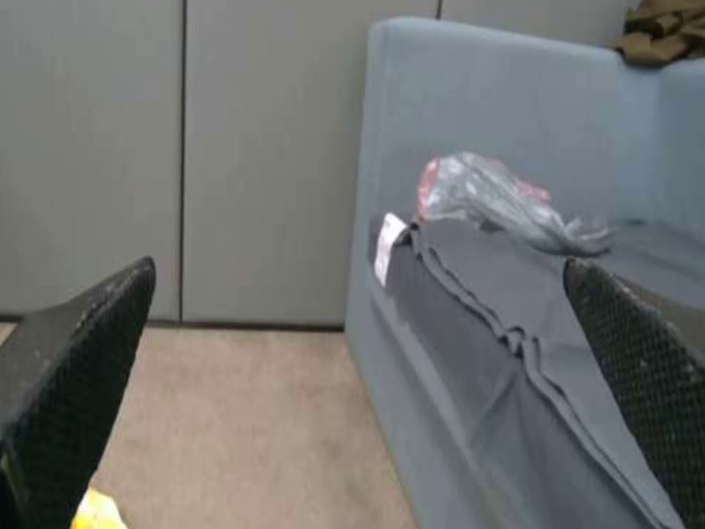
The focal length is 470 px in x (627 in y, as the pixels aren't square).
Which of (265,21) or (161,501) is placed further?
(265,21)

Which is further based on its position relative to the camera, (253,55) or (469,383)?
(253,55)

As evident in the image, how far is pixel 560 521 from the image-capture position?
14.76 inches

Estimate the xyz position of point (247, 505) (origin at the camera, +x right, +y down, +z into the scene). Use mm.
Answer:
(-162, 277, 708)

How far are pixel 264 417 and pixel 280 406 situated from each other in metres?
0.05

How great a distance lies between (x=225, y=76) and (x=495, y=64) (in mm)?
597

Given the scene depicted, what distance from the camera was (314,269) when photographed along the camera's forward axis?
48.56 inches

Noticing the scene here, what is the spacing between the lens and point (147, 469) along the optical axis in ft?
2.41

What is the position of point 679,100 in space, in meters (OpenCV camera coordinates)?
(0.726, -0.275, 1.087)

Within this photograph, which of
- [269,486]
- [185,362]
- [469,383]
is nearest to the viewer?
[469,383]

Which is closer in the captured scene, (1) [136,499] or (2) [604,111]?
(1) [136,499]

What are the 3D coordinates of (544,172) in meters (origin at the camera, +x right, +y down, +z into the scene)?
(0.420, -0.153, 1.063)

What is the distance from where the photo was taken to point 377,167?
0.99 metres

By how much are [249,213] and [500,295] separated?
759 millimetres

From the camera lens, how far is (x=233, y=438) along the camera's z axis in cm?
84.0

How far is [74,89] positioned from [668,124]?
1332 mm

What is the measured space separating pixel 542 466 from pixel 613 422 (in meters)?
0.07

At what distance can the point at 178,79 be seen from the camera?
1.03m

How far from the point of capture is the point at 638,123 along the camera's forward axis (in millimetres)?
1111

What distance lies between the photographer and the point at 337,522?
71.2 centimetres

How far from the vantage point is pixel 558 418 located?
0.40 m

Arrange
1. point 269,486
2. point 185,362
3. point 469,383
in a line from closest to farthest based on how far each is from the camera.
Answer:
point 469,383 < point 269,486 < point 185,362

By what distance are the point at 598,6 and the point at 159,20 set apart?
1.04 m
